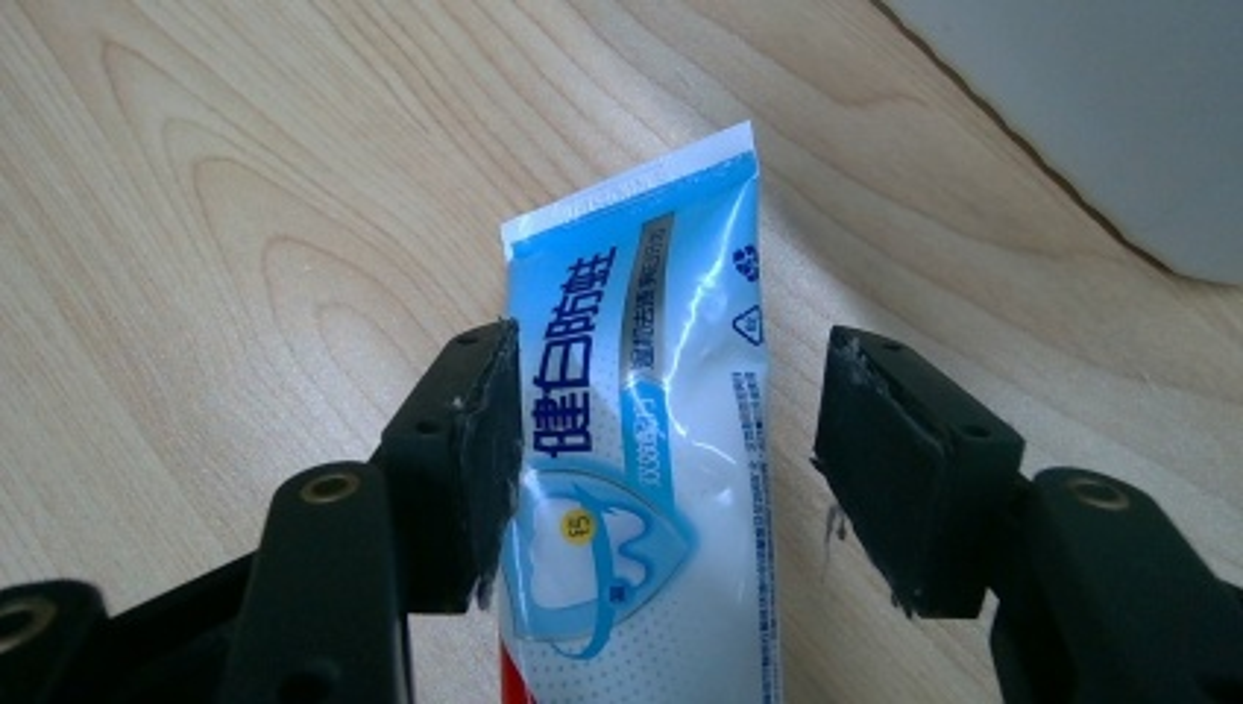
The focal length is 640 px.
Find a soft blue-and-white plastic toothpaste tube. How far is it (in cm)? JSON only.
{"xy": [637, 558], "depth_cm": 9.8}
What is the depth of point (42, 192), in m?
0.152
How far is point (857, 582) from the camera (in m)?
0.120
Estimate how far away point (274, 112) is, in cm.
15.3
